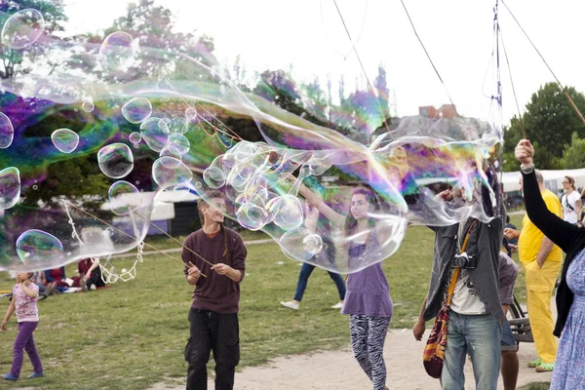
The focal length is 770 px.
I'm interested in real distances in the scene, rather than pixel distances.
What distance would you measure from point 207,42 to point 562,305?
12.8ft

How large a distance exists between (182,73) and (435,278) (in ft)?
7.59

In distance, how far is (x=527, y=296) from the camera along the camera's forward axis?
6594 mm

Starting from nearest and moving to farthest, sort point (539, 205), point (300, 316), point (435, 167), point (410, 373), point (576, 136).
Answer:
point (539, 205)
point (435, 167)
point (410, 373)
point (300, 316)
point (576, 136)

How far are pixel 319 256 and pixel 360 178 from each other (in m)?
0.61

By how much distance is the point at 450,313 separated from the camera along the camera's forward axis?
4.62 m

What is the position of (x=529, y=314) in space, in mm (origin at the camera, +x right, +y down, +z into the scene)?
(2014, 1013, 6508)

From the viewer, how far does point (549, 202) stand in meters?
6.41

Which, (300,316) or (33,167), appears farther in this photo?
(300,316)

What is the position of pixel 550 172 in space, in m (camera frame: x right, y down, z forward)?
(14.41, -1.28, 42.88)

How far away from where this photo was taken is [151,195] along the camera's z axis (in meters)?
5.49

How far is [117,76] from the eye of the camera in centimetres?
544

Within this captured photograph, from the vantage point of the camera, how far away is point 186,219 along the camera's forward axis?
39.7 meters

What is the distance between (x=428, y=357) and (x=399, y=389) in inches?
68.0

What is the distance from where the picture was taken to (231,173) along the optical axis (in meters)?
5.35

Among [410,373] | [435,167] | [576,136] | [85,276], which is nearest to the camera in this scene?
[435,167]

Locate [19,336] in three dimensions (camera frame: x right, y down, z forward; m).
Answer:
(-2.59, 1.34, 7.26)

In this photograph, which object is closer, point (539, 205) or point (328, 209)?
point (539, 205)

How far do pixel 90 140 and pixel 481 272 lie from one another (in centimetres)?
286

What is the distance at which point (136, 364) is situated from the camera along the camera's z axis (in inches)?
299

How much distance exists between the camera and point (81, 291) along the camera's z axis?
15086 mm

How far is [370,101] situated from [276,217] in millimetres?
1034

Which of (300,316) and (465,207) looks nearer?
(465,207)
